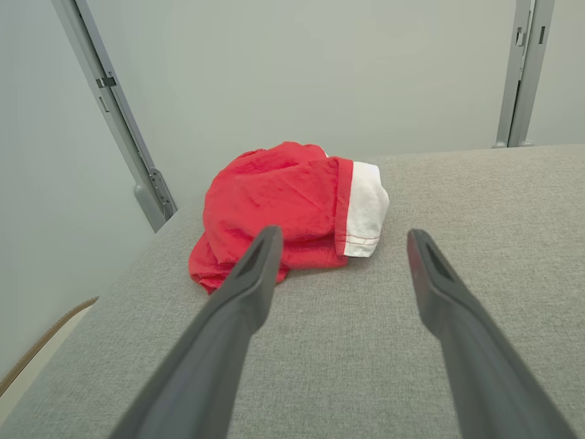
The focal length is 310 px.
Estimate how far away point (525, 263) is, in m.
0.26
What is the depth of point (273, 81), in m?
0.77
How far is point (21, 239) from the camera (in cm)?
51.4
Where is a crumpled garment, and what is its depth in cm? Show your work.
Position in the image: (284, 193)
Endpoints: (203, 232), (383, 186)
Span in pixels = √((383 - 203)² + (232 - 186)²) = 186 px
Real span ≈ 16.8 cm
Depth = focal length · real span / span in pixels = 310 · 16.8 / 186 = 28.0 cm
